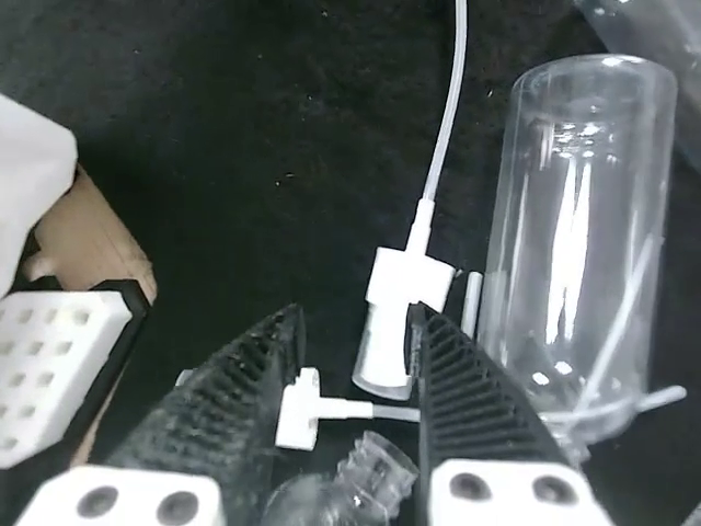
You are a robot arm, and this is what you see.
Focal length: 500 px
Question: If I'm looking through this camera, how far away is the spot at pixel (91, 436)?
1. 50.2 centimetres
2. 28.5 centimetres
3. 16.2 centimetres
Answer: 3.

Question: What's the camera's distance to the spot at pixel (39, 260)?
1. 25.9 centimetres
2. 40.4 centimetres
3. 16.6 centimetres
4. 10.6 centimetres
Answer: 3.

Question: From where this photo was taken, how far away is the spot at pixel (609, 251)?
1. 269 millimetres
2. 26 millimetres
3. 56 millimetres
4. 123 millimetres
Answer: 4.

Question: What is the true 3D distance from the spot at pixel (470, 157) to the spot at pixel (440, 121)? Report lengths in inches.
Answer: 0.6 inches

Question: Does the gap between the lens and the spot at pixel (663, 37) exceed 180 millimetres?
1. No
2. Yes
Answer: 1.

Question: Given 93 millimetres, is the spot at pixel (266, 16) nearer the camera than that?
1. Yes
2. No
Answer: 2.

